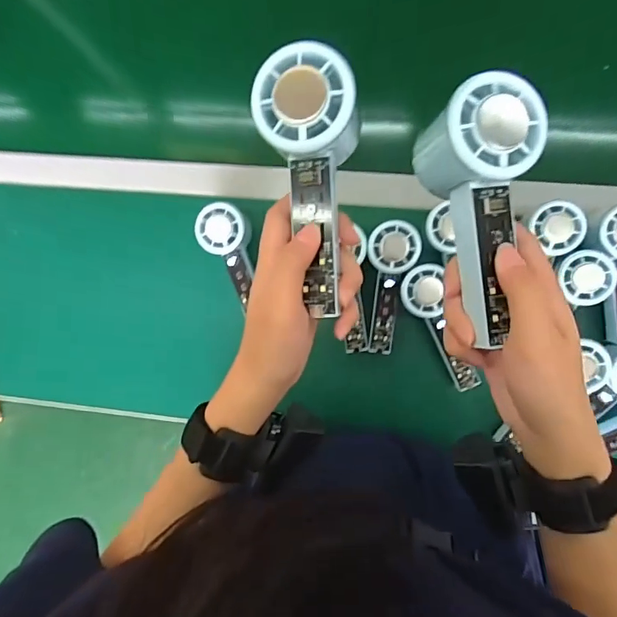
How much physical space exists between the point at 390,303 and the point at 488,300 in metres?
0.257

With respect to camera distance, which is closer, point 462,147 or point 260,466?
point 462,147

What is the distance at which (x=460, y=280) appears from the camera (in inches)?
11.17

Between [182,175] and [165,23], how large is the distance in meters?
0.477

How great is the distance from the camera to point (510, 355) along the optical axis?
0.250 metres

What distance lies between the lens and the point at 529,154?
251 mm

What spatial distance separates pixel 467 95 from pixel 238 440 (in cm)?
24.4

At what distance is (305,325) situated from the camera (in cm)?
26.5

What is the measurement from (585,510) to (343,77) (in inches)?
10.88

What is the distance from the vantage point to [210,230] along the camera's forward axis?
20.83 inches

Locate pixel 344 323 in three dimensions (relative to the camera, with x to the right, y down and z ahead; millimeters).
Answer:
(23, 10, 286)

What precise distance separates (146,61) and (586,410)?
1099mm

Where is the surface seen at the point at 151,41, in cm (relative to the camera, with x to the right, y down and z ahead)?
(-33.8, -57.5, 98.4)

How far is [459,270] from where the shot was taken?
28.5cm

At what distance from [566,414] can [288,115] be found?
22.3 centimetres

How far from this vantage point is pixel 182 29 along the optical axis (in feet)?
3.249

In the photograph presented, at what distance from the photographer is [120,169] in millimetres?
710

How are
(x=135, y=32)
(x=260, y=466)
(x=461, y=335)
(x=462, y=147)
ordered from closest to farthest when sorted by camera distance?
(x=462, y=147), (x=461, y=335), (x=260, y=466), (x=135, y=32)

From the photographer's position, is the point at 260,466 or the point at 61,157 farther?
the point at 61,157

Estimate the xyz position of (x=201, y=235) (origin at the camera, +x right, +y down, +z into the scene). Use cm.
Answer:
(-12.6, -8.5, 53.0)

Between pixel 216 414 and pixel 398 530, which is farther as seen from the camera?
pixel 398 530

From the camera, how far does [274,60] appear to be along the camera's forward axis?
0.253 metres

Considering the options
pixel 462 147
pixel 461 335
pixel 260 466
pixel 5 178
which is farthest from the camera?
pixel 5 178
